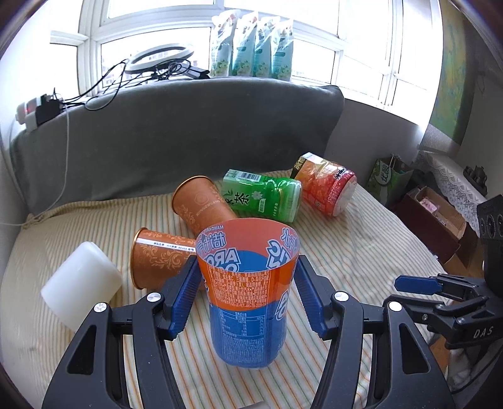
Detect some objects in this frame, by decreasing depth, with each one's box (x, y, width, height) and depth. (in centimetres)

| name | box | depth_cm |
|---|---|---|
| cardboard box | [365, 156, 48, 51] | 56.9 |
| white ring light | [124, 43, 70, 31] | 39.2 |
| green bottle | [221, 169, 81, 53] | 26.8 |
| brown paper cup | [172, 176, 66, 60] | 24.1 |
| brown paper cup | [130, 227, 65, 63] | 17.1 |

